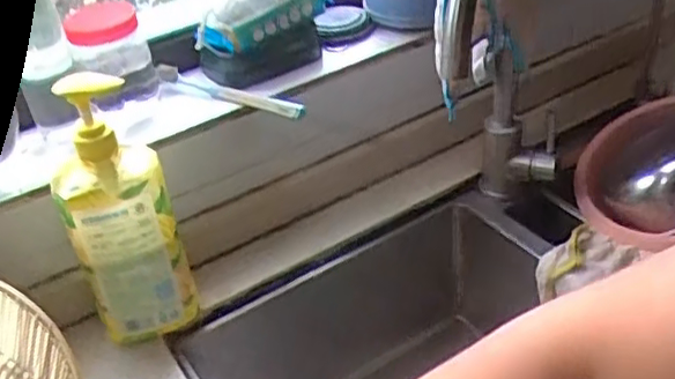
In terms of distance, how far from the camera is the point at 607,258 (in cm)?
75.1

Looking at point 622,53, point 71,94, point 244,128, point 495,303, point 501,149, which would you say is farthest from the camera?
point 622,53

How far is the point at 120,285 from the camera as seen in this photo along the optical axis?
0.657 meters

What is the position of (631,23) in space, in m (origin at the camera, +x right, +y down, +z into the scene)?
(0.383, -0.216, 0.933)

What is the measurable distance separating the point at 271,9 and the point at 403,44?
0.164 meters

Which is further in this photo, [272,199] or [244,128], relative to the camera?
[272,199]

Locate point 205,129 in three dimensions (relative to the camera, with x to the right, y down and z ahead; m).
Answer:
(-0.133, -0.060, 0.721)

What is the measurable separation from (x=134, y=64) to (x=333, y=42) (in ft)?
0.821

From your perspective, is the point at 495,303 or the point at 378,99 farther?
the point at 495,303

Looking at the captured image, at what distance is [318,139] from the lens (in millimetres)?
800

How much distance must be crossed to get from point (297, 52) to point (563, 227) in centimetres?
35.9

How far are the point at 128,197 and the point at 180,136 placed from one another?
0.126 metres

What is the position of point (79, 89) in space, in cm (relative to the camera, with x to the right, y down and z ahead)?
(-20.4, -7.9, 56.4)

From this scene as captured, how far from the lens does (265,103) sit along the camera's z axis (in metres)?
0.713

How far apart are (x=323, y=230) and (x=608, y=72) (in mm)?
521

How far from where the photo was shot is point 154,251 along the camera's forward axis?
0.650 metres

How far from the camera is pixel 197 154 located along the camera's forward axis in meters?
0.743

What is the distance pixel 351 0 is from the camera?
0.884 meters

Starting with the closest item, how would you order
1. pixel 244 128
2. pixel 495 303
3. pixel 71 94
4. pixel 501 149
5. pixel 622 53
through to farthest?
pixel 71 94
pixel 244 128
pixel 501 149
pixel 495 303
pixel 622 53

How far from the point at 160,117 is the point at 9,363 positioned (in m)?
0.325

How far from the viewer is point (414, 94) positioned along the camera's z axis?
0.835m

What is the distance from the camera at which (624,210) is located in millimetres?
758

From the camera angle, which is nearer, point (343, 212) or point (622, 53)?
point (343, 212)
